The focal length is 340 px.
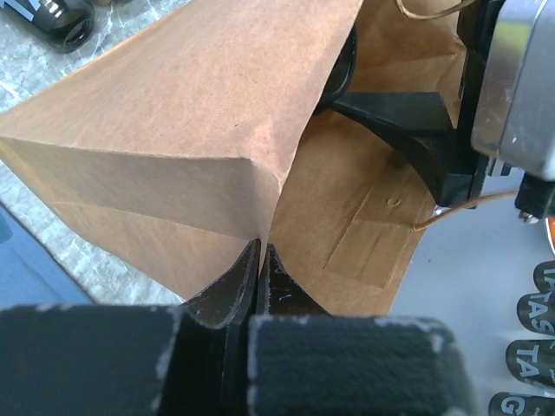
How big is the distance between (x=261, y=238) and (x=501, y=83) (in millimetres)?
102

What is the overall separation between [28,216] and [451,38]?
38.7 centimetres

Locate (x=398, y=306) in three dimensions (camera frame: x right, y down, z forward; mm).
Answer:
(176, 139, 487)

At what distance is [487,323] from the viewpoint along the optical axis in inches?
22.03

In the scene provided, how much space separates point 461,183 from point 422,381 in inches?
5.69

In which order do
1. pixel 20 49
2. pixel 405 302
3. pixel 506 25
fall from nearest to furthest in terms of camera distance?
1. pixel 506 25
2. pixel 20 49
3. pixel 405 302

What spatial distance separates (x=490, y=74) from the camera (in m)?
0.08

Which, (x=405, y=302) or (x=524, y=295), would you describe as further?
(x=524, y=295)

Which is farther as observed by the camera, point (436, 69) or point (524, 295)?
point (524, 295)

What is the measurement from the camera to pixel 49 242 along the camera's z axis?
1.072 feet

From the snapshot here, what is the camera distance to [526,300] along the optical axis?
0.59m

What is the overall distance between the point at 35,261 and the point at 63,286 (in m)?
0.03

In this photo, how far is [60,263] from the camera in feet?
1.07

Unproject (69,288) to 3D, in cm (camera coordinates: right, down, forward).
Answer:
(-19.7, 7.4, 32.1)

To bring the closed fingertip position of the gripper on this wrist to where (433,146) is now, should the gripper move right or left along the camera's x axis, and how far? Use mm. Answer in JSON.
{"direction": "right", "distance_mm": 83}

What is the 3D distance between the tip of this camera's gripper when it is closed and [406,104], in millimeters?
117

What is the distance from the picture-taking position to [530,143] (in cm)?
8.0

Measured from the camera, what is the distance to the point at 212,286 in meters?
0.10

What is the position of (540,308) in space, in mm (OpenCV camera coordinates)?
(440, 165, 559)

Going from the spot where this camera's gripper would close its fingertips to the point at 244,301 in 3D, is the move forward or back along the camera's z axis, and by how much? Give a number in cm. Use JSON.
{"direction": "back", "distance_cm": 6.5}

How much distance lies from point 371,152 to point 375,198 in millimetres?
40

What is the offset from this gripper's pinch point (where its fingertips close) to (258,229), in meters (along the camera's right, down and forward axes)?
(-0.002, -0.009, -0.001)

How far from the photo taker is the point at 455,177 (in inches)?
5.94

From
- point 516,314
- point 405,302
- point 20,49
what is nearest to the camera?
point 20,49

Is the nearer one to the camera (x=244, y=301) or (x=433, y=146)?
(x=244, y=301)

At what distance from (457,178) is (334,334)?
0.471ft

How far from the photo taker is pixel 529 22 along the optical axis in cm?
7.3
